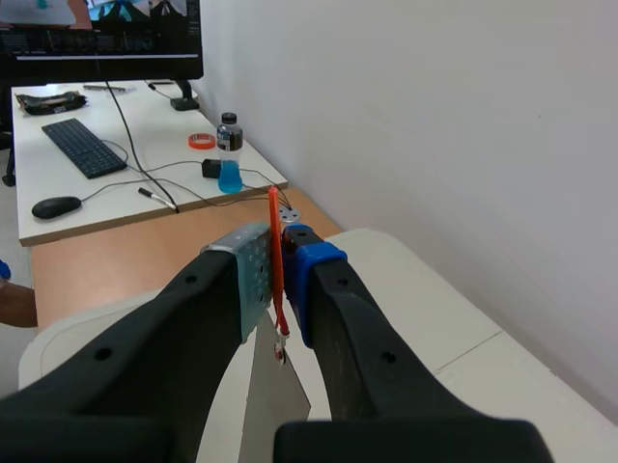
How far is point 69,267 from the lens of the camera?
0.794 meters

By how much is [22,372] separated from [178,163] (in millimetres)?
851

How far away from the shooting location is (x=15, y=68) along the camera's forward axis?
1.065m

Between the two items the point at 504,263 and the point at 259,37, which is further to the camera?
the point at 259,37

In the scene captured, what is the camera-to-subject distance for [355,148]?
34.99 inches

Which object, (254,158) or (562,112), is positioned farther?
(254,158)

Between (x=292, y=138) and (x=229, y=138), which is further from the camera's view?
(x=292, y=138)

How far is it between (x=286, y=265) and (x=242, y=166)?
1.113 metres

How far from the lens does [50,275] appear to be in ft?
2.532

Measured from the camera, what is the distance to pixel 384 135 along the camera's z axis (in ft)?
2.636

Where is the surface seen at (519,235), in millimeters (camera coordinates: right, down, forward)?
(335, 11, 614)

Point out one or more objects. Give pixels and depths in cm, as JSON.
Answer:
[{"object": "thin orange handle", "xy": [277, 265], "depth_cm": 12.5}, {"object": "desk", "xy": [107, 188], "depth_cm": 101.2}]

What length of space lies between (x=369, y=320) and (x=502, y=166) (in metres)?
0.621

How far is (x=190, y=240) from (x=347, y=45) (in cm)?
57.3

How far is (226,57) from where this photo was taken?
1.333 meters

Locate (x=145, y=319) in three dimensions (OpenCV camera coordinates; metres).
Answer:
(-0.033, 0.017, 0.072)

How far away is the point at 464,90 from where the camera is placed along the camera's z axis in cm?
62.7

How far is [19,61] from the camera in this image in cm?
106.0
